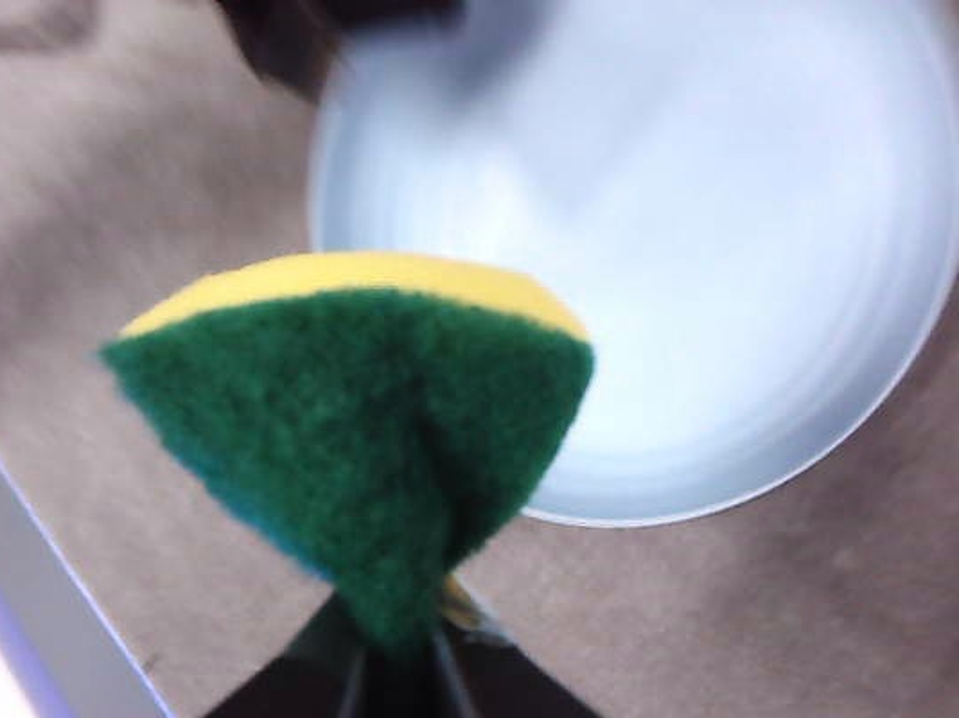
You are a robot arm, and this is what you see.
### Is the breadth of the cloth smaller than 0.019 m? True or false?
false

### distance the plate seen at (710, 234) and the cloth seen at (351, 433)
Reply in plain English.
Roughly 0.243 m.

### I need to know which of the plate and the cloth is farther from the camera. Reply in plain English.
The plate lies farther out.

